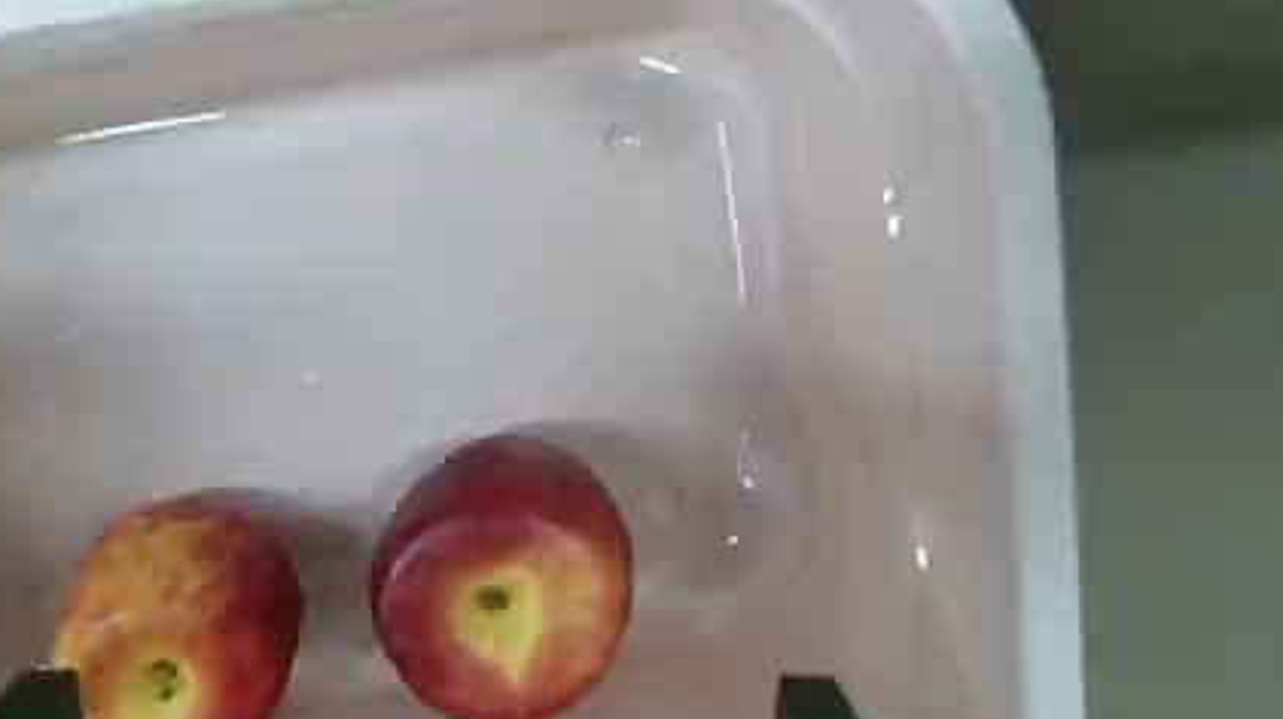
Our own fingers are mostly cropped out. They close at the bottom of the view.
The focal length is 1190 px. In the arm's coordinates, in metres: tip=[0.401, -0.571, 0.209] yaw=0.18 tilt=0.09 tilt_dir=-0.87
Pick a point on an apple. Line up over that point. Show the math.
Apple: at (504, 565)
Going straight down, the gripper lands at: (451, 335)
Error right in the picture ≈ 0.014 m
Error up in the picture ≈ -0.045 m
Picture right, in the arm's axes = (cos(yaw), sin(yaw)) = (cos(0.18), sin(0.18)) = (0.984, 0.179)
Picture up, in the arm's axes = (-sin(yaw), cos(yaw)) = (-0.179, 0.984)
Move = error right × picture right + error up × picture up = 0.014 × (0.984, 0.179) + (-0.045) × (-0.179, 0.984) = (0.022, -0.042) m
Target = tip + move = (0.401, -0.571) + (0.022, -0.042) = (0.423, -0.613) m
Length of the move = √(0.022² + (-0.042)²) = 0.047 m
Lined up already (within 0.02 m)? 0.047 ≥ 0.02, so no
